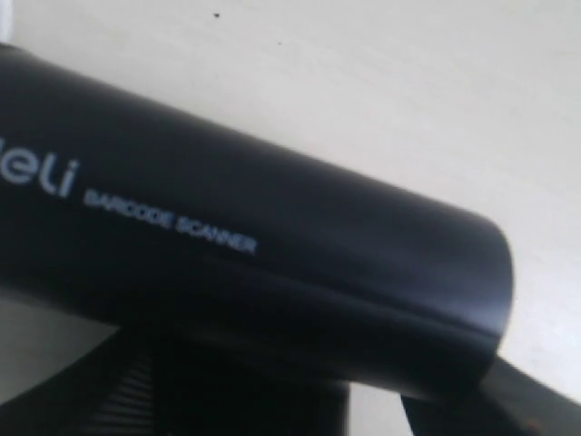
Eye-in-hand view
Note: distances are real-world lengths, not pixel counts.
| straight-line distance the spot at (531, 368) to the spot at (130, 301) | 14.1 cm |
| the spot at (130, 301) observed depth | 6.6 cm |
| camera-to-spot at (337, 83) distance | 14.3 cm |
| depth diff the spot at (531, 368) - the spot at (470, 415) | 7.6 cm |
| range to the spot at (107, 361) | 8.2 cm |
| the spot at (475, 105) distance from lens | 15.4 cm |
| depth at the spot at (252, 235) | 6.6 cm |
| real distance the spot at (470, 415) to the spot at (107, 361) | 6.4 cm |
